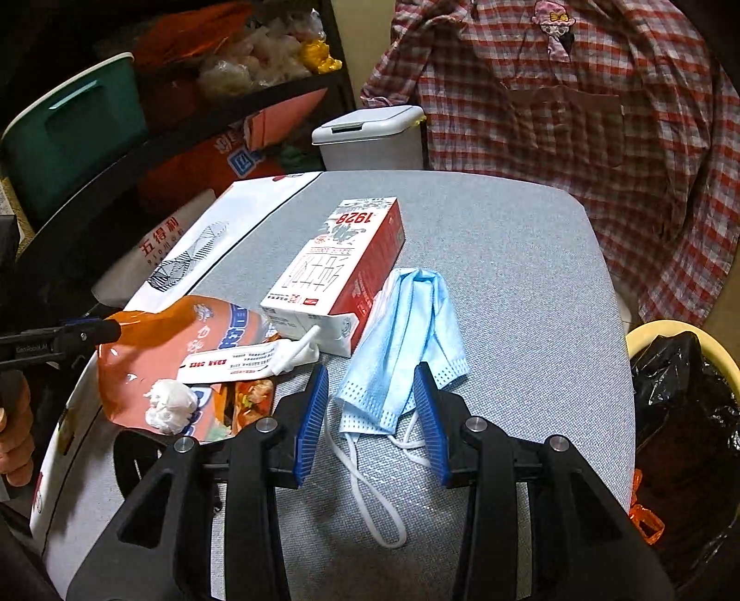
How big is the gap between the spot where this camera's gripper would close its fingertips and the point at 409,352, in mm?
24

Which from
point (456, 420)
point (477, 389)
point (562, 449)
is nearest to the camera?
point (562, 449)

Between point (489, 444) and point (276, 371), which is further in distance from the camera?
point (276, 371)

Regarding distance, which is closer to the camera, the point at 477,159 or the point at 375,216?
the point at 375,216

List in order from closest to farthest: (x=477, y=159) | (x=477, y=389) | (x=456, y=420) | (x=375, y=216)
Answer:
(x=456, y=420) < (x=477, y=389) < (x=375, y=216) < (x=477, y=159)

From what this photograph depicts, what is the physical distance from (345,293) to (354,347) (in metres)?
0.033

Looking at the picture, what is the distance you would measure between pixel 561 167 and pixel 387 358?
2.221 feet

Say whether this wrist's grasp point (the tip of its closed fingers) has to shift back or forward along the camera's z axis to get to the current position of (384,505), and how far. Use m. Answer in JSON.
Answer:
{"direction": "back", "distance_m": 0.025}

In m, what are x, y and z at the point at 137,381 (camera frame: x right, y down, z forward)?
(-0.184, 0.062, 0.163)

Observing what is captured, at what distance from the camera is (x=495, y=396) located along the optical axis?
0.426 ft

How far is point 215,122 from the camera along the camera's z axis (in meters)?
0.321

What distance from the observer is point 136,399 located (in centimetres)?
15.2

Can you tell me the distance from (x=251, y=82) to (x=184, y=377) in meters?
0.575

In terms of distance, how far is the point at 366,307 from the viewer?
0.171 meters

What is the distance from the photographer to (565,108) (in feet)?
1.248

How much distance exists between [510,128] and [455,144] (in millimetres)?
150

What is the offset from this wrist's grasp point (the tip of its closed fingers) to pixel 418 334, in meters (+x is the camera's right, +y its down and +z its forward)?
(0.024, -0.021, 0.015)

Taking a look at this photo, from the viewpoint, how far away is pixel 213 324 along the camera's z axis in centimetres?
20.2

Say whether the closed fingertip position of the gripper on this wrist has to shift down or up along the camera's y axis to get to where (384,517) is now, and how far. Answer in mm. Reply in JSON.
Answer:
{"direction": "down", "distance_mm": 58}

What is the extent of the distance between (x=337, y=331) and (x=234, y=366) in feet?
0.250

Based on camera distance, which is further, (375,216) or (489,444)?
(375,216)

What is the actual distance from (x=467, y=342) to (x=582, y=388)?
75 millimetres

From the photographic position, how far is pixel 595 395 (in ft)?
0.369

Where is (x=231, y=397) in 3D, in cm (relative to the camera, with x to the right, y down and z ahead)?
(-8.5, 5.7, 15.2)

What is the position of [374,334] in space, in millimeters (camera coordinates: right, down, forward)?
(2, 16, 141)

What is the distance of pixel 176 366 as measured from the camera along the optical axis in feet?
0.585

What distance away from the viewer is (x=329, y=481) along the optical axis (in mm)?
115
